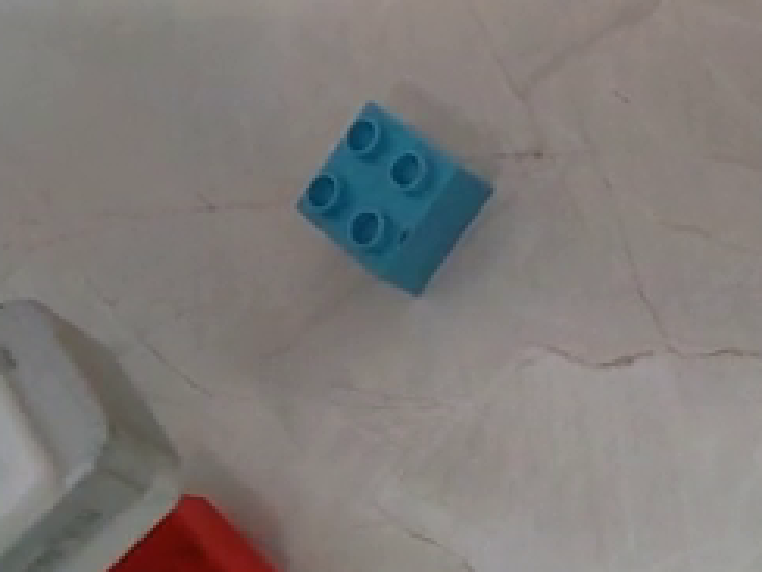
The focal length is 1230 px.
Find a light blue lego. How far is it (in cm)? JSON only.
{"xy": [395, 198], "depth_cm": 28.2}
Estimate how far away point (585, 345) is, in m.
0.270
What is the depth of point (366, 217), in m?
0.282
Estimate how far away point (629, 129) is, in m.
0.279
